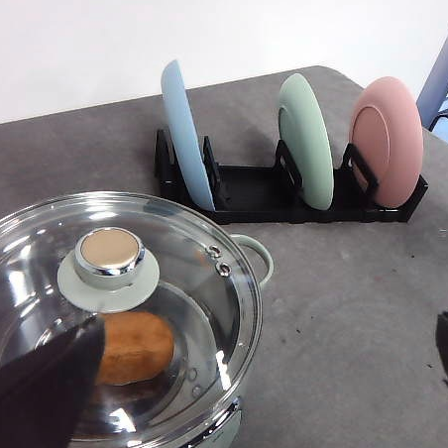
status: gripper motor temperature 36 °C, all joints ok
Query: Depth comparison between the pink plate @ [388, 141] and the orange-brown potato @ [136, 347]: which is farther?
Result: the pink plate
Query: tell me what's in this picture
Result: a pot with a clear lid and an orange-brown potato-like item inside sits on a grey surface, with blue, green and pink plates standing in a black rack behind it.
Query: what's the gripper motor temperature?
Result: the gripper motor is at 36 °C.
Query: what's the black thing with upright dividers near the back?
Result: a dish rack
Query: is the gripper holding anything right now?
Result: no, the gripper looks open with nothing between its fingers.
